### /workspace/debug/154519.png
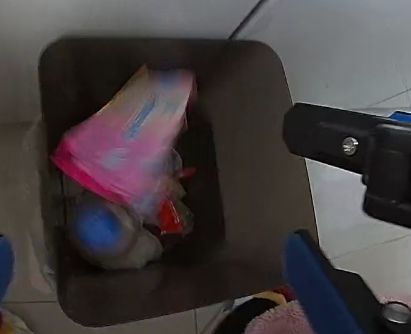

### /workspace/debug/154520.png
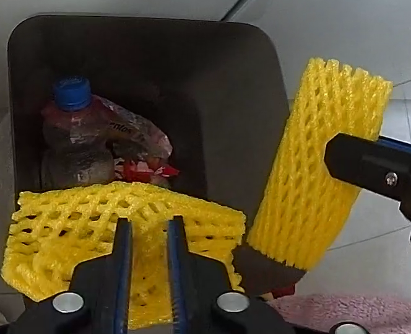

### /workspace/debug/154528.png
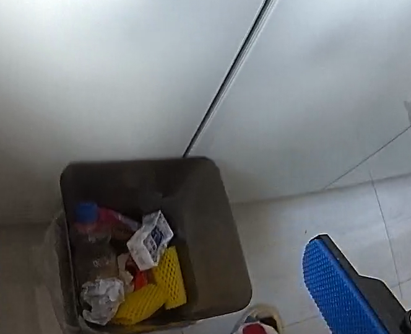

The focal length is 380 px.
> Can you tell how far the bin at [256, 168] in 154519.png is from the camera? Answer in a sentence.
The range from the camera to the bin at [256, 168] in 154519.png is 347 mm.
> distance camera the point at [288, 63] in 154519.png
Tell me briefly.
The point at [288, 63] in 154519.png sits 379 mm from the camera.
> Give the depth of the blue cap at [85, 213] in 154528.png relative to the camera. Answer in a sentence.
The camera depth at the blue cap at [85, 213] in 154528.png is 463 mm.
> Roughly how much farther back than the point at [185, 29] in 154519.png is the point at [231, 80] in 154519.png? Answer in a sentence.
The point at [231, 80] in 154519.png sits deeper in the scene than the point at [185, 29] in 154519.png, by 73 mm.
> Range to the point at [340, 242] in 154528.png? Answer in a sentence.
Along the camera's viewing axis, the point at [340, 242] in 154528.png is 874 mm out.
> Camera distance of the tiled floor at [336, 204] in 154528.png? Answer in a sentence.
The camera is separated from the tiled floor at [336, 204] in 154528.png by 908 mm.
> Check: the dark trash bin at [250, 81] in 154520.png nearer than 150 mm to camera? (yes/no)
no
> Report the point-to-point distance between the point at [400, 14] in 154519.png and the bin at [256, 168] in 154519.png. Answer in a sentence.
The Euclidean distance from the point at [400, 14] in 154519.png to the bin at [256, 168] in 154519.png measures 190 mm.
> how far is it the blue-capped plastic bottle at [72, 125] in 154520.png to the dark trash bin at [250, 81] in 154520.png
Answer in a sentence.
In the real scene, the blue-capped plastic bottle at [72, 125] in 154520.png and the dark trash bin at [250, 81] in 154520.png are separated by 149 mm, point to point.
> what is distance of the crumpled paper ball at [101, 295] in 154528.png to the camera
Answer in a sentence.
Measured from the camera, the crumpled paper ball at [101, 295] in 154528.png is 461 mm away.
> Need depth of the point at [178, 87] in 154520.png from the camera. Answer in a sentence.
The range from the camera to the point at [178, 87] in 154520.png is 364 mm.
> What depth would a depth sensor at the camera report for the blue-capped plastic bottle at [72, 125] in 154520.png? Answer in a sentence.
The estimated depth of the blue-capped plastic bottle at [72, 125] in 154520.png from the camera is 294 mm.
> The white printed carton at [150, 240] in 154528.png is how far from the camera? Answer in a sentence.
In camera coordinates, the white printed carton at [150, 240] in 154528.png has a depth of 540 mm.
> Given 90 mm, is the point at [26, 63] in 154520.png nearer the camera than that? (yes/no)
no
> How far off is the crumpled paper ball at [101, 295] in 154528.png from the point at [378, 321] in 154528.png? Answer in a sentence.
The straight-line distance between the point at [378, 321] in 154528.png and the crumpled paper ball at [101, 295] in 154528.png is 444 mm.
